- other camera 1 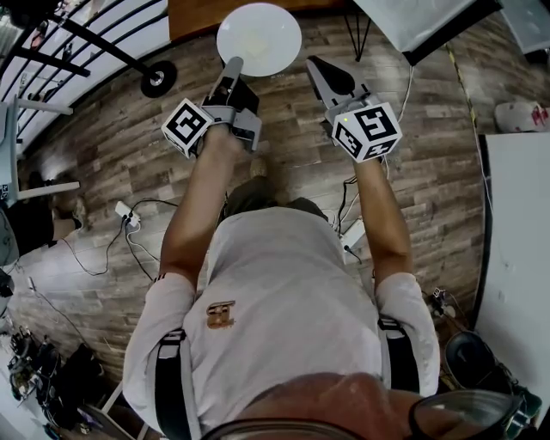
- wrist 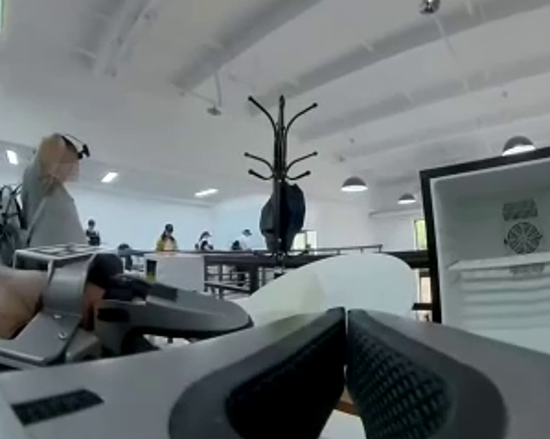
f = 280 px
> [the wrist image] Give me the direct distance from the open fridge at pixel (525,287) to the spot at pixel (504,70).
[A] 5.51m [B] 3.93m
B
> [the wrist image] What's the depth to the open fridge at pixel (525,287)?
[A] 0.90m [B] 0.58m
B
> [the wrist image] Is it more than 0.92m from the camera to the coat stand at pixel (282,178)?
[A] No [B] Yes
B
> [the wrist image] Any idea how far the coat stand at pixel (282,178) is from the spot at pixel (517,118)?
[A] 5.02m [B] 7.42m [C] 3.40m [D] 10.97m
A
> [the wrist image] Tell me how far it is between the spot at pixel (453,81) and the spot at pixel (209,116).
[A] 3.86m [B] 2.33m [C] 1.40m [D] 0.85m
A
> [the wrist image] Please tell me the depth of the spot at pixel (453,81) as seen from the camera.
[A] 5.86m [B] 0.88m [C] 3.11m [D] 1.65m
C
